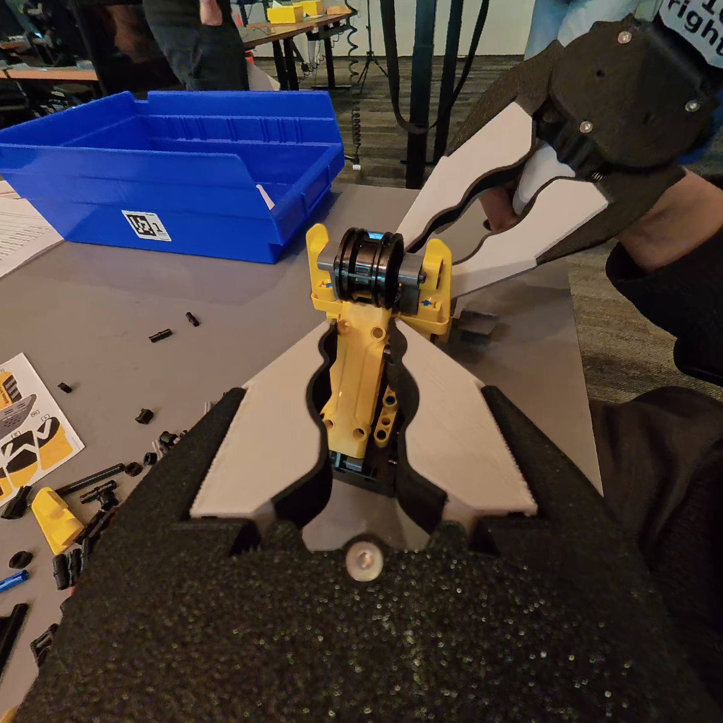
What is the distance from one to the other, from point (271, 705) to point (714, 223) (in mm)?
315

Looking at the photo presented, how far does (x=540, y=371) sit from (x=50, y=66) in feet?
8.54

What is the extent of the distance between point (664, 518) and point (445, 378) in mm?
274

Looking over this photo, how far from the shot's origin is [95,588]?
0.175 ft

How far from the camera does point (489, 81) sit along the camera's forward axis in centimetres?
410.3

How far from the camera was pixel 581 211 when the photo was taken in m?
0.15

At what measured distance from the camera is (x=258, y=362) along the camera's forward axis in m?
0.24

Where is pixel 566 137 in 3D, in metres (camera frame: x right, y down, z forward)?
(0.100, -0.109, 0.153)

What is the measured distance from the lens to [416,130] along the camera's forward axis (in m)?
1.27

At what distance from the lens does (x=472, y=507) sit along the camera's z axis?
6.4 cm

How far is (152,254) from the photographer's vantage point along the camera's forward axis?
1.146 feet

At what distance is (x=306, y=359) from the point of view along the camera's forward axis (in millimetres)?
106

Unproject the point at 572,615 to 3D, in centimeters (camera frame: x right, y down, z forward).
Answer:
(3.0, 3.6, 4.7)

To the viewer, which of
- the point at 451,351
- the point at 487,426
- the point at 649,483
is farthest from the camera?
the point at 649,483

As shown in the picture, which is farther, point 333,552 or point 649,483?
point 649,483

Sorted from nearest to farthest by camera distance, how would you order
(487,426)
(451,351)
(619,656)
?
(619,656)
(487,426)
(451,351)

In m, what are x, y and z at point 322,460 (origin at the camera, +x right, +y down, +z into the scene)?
(-0.009, 0.022, 0.073)

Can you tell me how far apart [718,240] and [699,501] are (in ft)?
0.60

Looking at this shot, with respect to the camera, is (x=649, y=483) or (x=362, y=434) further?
(x=649, y=483)

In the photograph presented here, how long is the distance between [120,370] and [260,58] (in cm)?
629.1

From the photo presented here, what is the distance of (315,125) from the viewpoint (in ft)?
1.27

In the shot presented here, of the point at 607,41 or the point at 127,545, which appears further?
the point at 607,41

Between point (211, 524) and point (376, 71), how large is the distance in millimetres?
6180
